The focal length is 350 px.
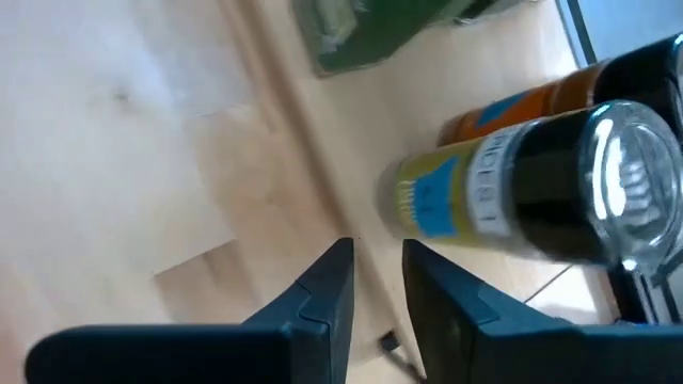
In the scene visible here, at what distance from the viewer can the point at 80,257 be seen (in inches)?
6.48

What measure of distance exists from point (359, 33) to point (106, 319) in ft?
0.580

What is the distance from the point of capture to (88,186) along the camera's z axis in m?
0.167

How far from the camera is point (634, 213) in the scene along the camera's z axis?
0.088 metres

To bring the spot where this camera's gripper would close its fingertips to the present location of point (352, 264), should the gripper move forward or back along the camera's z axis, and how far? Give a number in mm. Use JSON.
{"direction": "back", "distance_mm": 22}

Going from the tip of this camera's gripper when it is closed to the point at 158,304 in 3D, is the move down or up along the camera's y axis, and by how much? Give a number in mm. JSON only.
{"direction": "down", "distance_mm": 39}

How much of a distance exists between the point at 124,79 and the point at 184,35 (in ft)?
0.128

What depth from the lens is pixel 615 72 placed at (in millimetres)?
114

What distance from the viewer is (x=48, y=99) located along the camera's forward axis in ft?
0.532

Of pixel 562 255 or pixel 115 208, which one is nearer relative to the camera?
pixel 562 255

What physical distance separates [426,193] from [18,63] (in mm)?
194

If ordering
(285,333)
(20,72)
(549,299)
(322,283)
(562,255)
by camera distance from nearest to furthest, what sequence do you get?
1. (285,333)
2. (322,283)
3. (562,255)
4. (20,72)
5. (549,299)

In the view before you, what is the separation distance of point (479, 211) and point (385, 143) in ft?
0.257

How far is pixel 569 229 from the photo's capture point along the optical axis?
0.089 meters

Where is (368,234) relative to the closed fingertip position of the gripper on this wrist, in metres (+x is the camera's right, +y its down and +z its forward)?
(0.000, 0.002, 0.065)

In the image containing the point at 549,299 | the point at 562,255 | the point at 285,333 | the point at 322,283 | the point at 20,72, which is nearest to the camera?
the point at 285,333

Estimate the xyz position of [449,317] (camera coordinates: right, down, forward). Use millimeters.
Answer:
(21, 25, 69)

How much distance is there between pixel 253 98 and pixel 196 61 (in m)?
0.035

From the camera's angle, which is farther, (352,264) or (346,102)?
(346,102)

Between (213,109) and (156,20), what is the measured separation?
53mm

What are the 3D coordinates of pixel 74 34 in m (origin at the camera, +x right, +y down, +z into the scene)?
(-0.133, -0.077, 0.167)

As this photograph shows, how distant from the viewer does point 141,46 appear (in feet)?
0.584

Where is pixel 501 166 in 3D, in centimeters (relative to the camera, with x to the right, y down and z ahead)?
(4.6, -0.8, 10.4)

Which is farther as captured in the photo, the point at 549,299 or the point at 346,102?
the point at 549,299

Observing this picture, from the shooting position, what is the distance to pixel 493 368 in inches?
2.09

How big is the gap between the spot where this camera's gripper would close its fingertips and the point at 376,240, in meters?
0.066

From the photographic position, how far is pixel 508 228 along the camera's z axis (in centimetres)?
10.5
